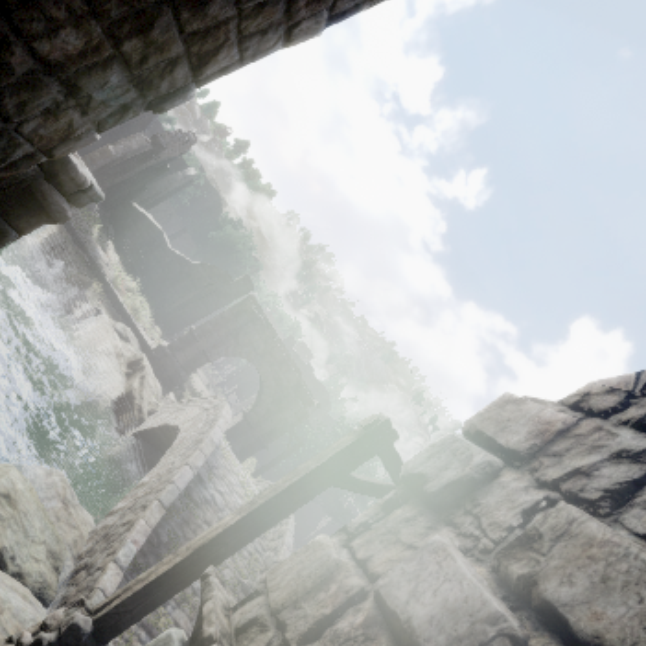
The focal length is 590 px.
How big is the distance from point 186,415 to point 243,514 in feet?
48.5

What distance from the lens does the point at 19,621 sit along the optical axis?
815cm

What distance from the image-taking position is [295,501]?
639 cm

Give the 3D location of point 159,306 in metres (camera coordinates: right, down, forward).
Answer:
(-11.49, -1.28, 42.62)

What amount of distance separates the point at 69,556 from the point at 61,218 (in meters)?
9.29

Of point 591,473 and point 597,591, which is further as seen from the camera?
point 591,473

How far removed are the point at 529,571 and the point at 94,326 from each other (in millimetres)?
26374

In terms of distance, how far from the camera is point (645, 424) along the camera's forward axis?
142 inches

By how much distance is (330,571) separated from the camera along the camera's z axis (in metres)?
4.08

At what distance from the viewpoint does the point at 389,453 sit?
6.61m

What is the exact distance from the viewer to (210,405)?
19965mm

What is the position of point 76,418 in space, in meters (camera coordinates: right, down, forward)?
(-8.81, 3.39, 22.04)

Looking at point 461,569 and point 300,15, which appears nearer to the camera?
point 461,569

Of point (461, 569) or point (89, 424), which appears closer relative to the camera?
point (461, 569)

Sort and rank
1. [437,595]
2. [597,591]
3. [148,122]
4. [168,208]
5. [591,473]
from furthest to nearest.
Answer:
[168,208], [148,122], [591,473], [437,595], [597,591]

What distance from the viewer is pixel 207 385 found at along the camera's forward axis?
169 feet

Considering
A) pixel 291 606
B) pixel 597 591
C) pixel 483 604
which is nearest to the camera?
pixel 597 591

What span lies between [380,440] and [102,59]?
15.4 feet

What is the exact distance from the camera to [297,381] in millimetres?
33452

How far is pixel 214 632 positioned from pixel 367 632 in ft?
3.39

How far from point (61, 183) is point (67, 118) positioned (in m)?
1.86

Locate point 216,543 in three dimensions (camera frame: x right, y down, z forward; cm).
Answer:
(-107, 225, 623)

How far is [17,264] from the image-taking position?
2490 centimetres
